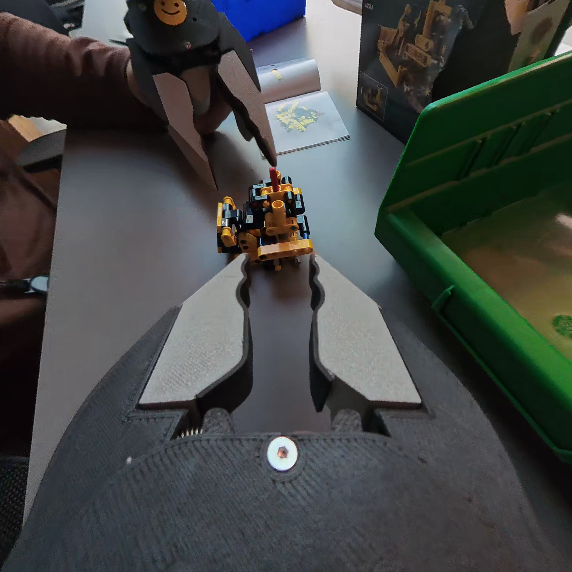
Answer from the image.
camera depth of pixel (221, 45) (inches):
8.6
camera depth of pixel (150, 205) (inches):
10.4
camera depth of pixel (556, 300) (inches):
6.6
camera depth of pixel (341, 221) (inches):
8.8
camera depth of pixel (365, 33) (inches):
9.8
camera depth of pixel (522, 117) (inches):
5.6
